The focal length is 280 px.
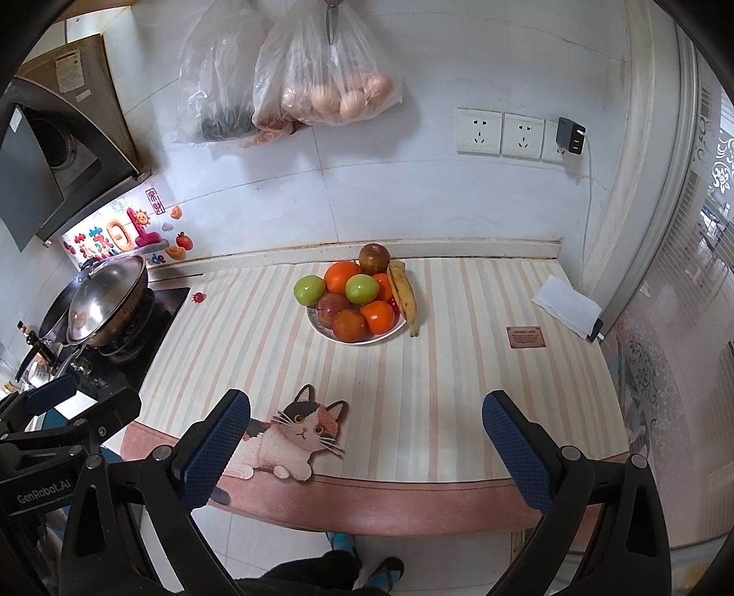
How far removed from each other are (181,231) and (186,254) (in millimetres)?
87

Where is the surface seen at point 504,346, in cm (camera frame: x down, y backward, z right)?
(6.2, -46.1, 25.1)

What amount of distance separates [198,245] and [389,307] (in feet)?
1.868

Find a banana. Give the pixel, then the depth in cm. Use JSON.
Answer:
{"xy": [404, 289], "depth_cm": 46.1}

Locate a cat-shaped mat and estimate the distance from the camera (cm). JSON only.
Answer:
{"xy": [294, 436], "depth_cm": 40.7}

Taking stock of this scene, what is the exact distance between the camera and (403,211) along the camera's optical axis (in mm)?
575

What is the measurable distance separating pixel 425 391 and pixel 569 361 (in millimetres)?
281

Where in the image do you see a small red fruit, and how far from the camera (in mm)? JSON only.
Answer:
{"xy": [198, 297], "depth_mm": 656}

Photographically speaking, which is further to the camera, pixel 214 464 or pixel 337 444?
pixel 337 444

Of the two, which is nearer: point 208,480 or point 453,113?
point 208,480

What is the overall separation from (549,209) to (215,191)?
0.767 m

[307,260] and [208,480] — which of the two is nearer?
[208,480]

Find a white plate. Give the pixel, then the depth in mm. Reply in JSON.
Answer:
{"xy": [383, 337], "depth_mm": 472}

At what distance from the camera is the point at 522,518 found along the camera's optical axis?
0.883 ft

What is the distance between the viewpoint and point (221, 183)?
538 mm

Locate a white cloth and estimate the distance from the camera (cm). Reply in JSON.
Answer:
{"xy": [566, 305], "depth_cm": 47.7}

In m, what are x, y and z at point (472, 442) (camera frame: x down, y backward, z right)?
(0.192, -0.363, 0.158)

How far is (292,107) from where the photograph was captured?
0.338 metres

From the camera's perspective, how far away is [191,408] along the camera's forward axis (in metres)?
0.455

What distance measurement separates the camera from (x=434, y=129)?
1.404 ft

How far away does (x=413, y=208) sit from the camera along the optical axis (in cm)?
56.7

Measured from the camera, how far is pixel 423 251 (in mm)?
635
